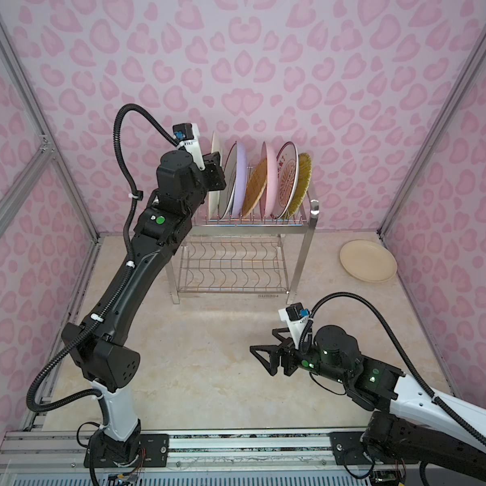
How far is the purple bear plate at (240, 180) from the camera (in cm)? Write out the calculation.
Endpoints: (238, 217), (243, 144)
Physical span ~ 17.3 cm
Span in pixels = sqrt((243 - 238)**2 + (217 - 144)**2) = 73 px
Focal length ~ 300 px
Distance = focal length * physical span / span in pixels = 300 * 17.3 / 73 = 71.1 cm
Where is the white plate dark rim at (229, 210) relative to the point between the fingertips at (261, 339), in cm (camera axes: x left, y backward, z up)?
7.7, -0.6, 31.5
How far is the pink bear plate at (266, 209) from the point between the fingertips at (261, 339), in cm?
31.7
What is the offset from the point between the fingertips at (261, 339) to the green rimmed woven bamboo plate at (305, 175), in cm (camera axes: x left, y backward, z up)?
-10.5, 0.8, 39.7
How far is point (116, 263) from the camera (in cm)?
114.3
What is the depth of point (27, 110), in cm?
85.2
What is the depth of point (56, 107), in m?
0.883
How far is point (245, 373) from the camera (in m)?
0.873
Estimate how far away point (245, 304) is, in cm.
101.6
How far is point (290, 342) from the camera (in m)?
0.659
